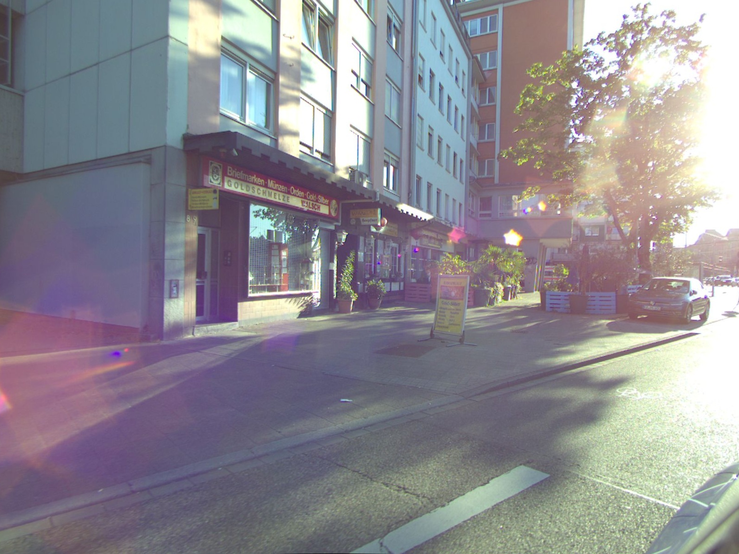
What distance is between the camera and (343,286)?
47.9 ft

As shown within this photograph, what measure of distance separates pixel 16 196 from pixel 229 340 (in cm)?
708

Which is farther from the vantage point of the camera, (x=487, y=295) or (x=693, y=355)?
(x=487, y=295)

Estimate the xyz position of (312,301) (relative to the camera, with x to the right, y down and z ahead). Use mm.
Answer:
(-1716, 699, 13646)

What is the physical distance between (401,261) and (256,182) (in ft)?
35.9

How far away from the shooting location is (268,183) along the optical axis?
1111cm

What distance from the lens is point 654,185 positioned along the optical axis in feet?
74.4

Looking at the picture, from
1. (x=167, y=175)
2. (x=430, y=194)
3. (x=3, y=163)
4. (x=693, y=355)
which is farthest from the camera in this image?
(x=430, y=194)

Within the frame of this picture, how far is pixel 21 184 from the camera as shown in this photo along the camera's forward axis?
10557 mm

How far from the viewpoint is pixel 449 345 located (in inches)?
365

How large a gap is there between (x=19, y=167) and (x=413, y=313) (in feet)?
38.6

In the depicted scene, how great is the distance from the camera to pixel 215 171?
9330 millimetres

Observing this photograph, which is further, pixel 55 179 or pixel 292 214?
pixel 292 214

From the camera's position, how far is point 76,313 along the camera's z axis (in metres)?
9.50

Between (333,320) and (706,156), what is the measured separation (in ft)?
57.8

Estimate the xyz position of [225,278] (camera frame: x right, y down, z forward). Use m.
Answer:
(-3.42, 0.03, 10.67)

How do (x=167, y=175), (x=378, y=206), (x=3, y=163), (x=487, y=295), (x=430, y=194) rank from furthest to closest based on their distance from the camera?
(x=430, y=194), (x=487, y=295), (x=378, y=206), (x=3, y=163), (x=167, y=175)

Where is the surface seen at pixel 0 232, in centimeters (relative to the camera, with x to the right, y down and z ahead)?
(-955, -111, 1114)

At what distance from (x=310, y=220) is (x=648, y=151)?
55.8 feet

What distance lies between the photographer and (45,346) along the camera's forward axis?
24.1ft

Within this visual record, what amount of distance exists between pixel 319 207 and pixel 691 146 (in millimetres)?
20754

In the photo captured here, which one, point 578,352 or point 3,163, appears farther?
point 3,163

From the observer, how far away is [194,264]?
29.8 ft
